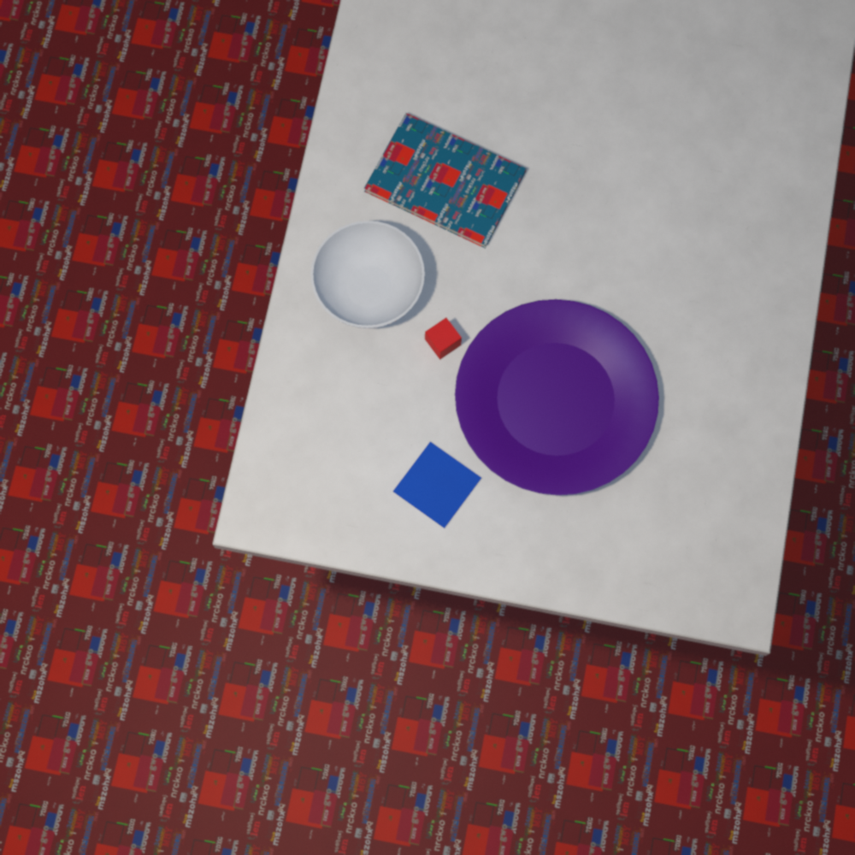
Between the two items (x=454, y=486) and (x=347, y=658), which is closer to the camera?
(x=454, y=486)

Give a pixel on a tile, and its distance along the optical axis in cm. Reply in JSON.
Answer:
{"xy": [437, 485], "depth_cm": 207.3}

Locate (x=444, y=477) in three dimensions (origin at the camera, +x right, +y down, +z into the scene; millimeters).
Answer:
(22, 65, 2076)

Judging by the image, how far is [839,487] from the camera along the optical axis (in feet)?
9.538

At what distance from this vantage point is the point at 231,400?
294.6 centimetres

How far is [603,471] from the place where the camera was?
6.778 ft

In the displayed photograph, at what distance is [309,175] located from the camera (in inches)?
86.19

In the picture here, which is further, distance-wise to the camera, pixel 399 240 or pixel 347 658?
pixel 347 658

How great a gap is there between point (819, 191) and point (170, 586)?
4.437 ft

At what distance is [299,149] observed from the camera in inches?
121.23

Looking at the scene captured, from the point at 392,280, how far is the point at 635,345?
339mm

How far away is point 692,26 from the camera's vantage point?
2.251m

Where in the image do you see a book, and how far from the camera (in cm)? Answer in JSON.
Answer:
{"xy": [445, 179], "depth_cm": 217.5}

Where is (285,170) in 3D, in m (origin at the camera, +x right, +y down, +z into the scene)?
(-0.274, -0.497, 3.067)

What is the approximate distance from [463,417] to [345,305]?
0.736 ft

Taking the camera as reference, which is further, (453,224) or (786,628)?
(786,628)

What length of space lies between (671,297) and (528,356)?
213 mm

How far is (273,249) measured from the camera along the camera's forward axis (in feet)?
9.924

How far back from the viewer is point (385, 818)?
9.024ft
